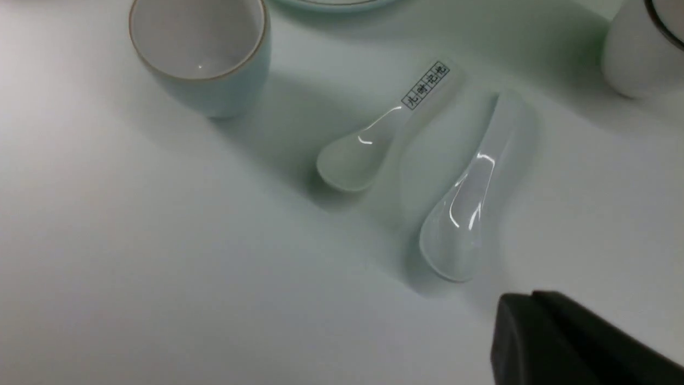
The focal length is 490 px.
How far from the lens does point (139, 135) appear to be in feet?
1.078

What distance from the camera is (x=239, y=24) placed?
1.065ft

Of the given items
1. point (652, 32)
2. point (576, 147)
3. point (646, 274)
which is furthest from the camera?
point (576, 147)

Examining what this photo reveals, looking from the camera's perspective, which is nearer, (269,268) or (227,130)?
(269,268)

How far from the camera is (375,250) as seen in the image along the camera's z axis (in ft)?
1.021

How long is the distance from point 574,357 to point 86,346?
0.933 feet

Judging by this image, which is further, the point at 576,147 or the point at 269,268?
the point at 576,147

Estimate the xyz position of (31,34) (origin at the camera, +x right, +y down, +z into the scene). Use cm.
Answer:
(-21.3, -10.9, 34.7)

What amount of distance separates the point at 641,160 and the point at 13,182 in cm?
41.1

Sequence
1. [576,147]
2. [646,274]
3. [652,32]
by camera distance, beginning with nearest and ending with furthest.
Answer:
[652,32]
[646,274]
[576,147]

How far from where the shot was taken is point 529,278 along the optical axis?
0.309 metres

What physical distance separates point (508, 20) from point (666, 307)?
0.221 meters

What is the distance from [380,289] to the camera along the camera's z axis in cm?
30.4

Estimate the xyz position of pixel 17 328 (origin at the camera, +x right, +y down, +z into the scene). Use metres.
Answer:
(-0.189, 0.079, 0.292)

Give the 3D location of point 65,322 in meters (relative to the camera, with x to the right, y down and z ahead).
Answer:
(-0.162, 0.076, 0.293)

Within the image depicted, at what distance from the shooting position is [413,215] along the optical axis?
31.8 cm

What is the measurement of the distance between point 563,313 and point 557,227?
242 millimetres

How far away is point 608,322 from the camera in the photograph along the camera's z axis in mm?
303

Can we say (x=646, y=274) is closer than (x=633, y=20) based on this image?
No

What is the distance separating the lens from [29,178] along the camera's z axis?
0.318m

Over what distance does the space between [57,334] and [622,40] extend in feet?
1.259

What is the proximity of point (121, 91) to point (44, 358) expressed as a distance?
0.172 metres

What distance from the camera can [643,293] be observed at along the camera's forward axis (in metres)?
0.309
